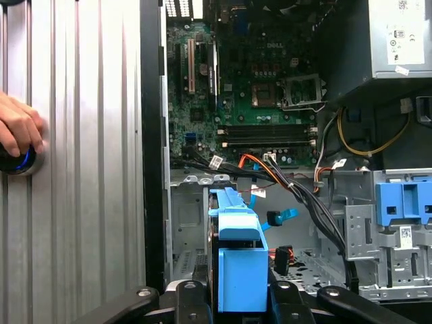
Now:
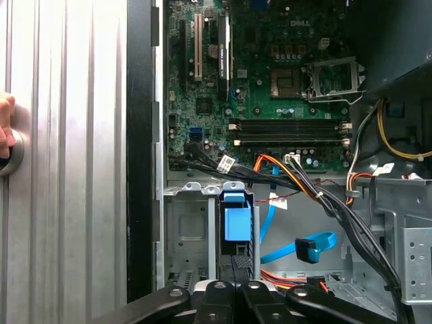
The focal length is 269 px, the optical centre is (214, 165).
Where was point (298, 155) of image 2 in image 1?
[274, 154]
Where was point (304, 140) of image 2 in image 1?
[279, 141]
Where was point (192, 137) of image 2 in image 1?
[187, 141]
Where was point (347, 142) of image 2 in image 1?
[314, 142]
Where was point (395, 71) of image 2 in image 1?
[346, 88]
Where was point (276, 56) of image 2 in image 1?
[255, 73]
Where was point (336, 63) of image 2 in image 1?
[304, 78]
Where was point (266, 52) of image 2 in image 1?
[247, 70]
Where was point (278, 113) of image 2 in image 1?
[258, 120]
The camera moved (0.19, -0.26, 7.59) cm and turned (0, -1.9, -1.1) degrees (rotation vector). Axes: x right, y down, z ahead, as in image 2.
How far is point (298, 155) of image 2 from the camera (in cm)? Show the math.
Same point in image 1: (274, 154)
Lens distortion: small
Without the rotation = (274, 154) rotated by (0, 1.9, 1.1) degrees = (284, 155)
Disparity in x = 284 - 298 = -14 px
Pixels from centre = 284 - 214 = 70 px
Depth = (focal length * move right - pixels from centre * move ahead) / disparity = (269 * 0.19 - 70 * 7.59) / (-14) = (51.11 - 531.3) / (-14) = -480.19 / (-14) = 34.3 cm
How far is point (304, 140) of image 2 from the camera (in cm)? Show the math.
Same point in image 1: (279, 141)
Lens distortion: small
Without the rotation = (279, 141) rotated by (0, 1.9, 1.1) degrees = (289, 142)
Disparity in x = 289 - 304 = -15 px
Pixels from centre = 289 - 214 = 75 px
Depth = (focal length * move right - pixels from centre * move ahead) / disparity = (269 * 0.19 - 75 * 7.59) / (-15) = (51.11 - 569.25) / (-15) = -518.14 / (-15) = 34.5 cm
